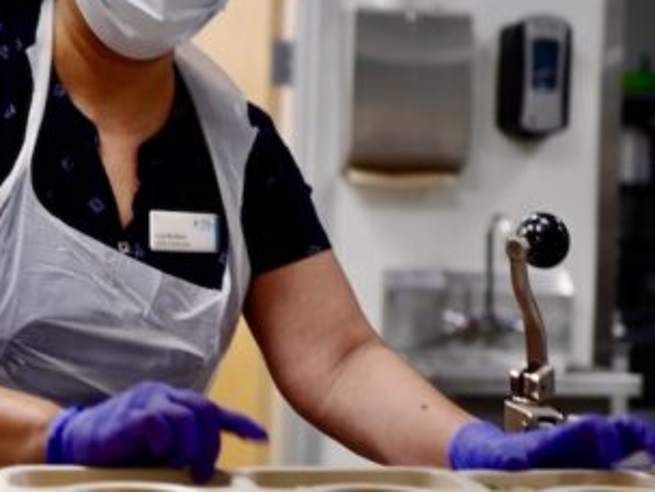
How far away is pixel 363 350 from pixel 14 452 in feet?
2.23

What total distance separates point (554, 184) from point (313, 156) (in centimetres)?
74

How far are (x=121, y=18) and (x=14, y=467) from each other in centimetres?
69

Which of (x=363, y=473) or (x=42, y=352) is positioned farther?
(x=42, y=352)

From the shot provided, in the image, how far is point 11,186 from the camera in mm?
1709

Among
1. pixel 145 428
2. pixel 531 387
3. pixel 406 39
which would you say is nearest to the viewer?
pixel 145 428

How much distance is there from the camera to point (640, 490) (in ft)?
4.73

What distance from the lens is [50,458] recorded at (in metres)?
1.40

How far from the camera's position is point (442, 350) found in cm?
376

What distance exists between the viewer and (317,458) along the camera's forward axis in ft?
12.6

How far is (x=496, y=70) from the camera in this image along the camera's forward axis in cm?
387

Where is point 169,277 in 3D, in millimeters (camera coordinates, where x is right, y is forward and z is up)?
(-229, 1795, -45)

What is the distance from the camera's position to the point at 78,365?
1.77 meters

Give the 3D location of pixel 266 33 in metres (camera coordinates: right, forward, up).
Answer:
(-0.19, 3.90, 0.66)

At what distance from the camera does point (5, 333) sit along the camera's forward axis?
171cm

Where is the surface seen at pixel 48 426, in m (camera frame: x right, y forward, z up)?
(-0.32, 1.42, -0.21)

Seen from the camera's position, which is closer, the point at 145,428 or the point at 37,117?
the point at 145,428

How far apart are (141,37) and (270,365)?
1.87 feet

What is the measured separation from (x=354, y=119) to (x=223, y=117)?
1666mm

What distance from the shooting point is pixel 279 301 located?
1.98 metres

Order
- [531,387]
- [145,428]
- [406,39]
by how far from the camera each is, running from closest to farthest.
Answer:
[145,428] → [531,387] → [406,39]

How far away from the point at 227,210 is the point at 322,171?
6.22 feet

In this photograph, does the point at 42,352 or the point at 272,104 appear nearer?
the point at 42,352
